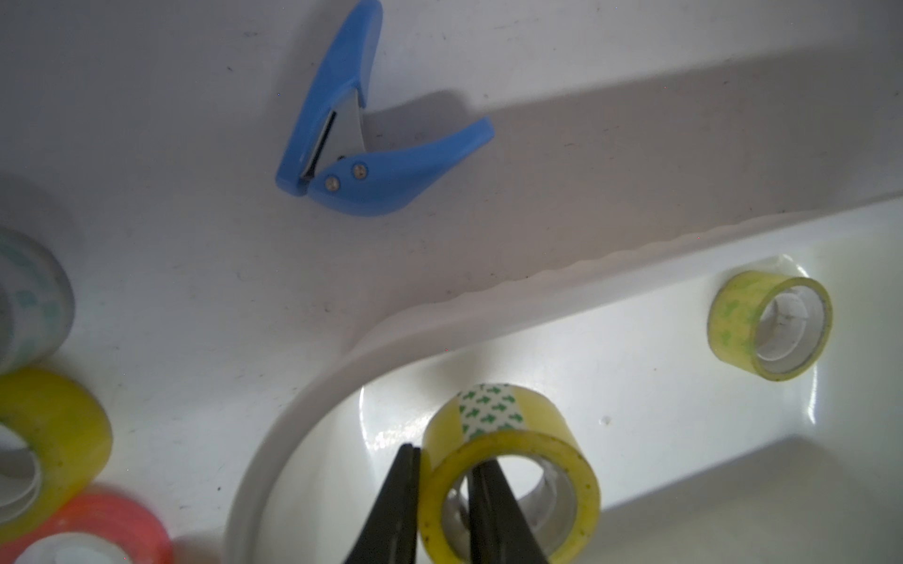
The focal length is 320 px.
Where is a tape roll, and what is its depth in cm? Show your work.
Pixel: (754, 341)
Edges: (762, 377), (776, 274)
Size in the image = sqrt((776 - 762)^2 + (377 - 274)^2) = 104 px
Actual size ≈ 4.1 cm
Depth = focal length * actual size / size in the image = 320 * 4.1 / 104 = 12.6 cm
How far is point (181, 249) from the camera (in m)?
0.111
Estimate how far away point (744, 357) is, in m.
0.135
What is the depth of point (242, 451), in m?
0.124
